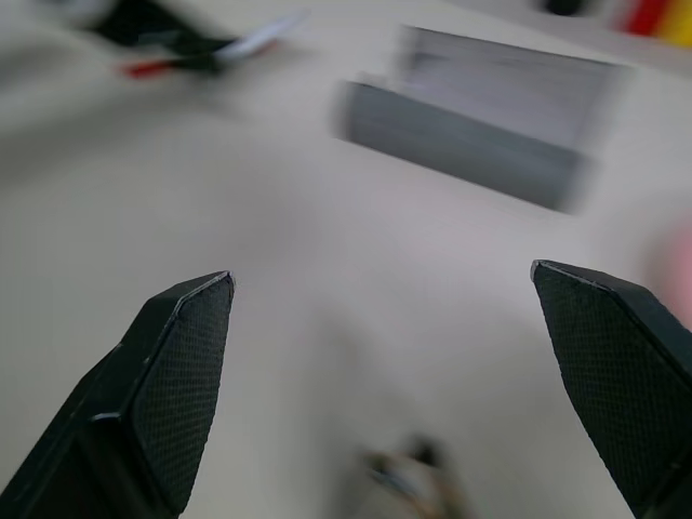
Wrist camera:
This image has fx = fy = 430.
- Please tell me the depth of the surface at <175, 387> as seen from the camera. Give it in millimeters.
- It's roughly 68 millimeters from the lens.
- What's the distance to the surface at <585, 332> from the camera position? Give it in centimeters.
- It's roughly 8 centimeters from the lens.
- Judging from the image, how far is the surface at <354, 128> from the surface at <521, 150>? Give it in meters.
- Somewhere around 0.11 meters.
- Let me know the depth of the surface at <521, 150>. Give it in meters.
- 0.24 meters or so.
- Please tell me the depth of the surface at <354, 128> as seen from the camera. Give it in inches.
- It's 11 inches away.
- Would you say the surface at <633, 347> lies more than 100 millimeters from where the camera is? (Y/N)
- N
